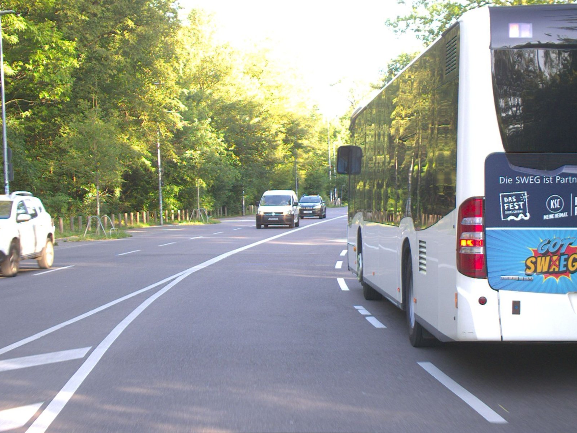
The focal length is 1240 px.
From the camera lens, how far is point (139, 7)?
64.3m

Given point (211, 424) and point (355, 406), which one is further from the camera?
point (355, 406)

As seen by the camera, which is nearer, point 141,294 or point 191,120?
point 141,294

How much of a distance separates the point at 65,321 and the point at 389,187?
4394 millimetres

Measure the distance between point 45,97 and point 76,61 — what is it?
37.8 ft

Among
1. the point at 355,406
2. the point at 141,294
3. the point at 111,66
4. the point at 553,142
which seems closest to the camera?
the point at 553,142

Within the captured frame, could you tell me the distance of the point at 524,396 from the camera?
9.48 meters

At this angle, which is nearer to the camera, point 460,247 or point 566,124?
point 566,124

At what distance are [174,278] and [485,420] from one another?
1539 centimetres

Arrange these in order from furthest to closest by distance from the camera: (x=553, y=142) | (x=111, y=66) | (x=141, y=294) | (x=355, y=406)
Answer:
(x=111, y=66), (x=141, y=294), (x=355, y=406), (x=553, y=142)

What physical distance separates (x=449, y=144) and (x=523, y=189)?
1979 mm

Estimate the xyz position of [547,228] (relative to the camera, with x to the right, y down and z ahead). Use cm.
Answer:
(172, 8, 823)

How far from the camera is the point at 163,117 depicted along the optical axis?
67.3 m

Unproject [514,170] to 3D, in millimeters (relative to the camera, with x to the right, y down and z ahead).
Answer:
(1497, -300, 8216)

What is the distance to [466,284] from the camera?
354 inches

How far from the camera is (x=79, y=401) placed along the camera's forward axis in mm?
9403

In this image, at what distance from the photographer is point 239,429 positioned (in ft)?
27.1

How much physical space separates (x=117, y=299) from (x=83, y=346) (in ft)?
19.1

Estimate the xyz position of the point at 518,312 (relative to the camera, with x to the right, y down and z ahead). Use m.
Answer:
(1.53, 0.63, 8.23)

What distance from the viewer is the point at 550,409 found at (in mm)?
8901

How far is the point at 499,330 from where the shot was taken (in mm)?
8262

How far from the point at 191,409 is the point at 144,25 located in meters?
56.7

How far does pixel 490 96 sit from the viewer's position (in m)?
8.29
